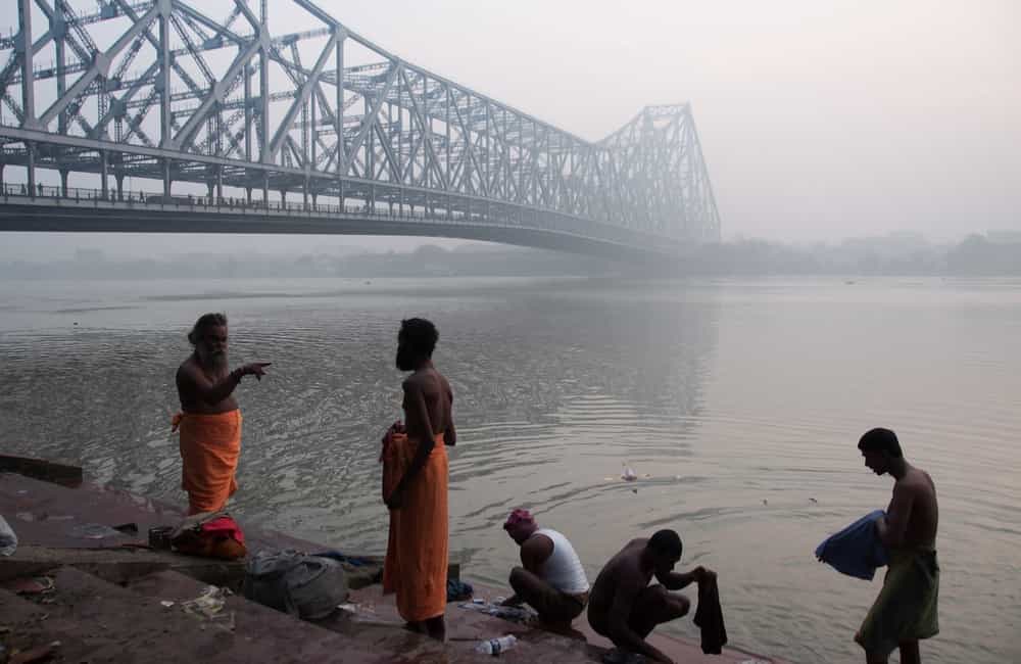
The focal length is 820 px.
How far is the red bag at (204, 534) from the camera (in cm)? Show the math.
Opposite edges: (171, 540), (245, 540)
Real span ~ 34.5 cm
Span in the image = 245 - 171 = 74 px
Distance from the camera = focal length * real span / span in the image = 820 * 34.5 / 74 = 382.3 cm
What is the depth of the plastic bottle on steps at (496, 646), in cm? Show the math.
Opposite edges: (475, 650), (517, 639)
Real span ~ 17.6 cm
Span in the image = sqrt((517 - 475)**2 + (650 - 639)**2) = 43 px
Distance from the camera = focal length * real span / span in the image = 820 * 17.6 / 43 = 335.6 cm
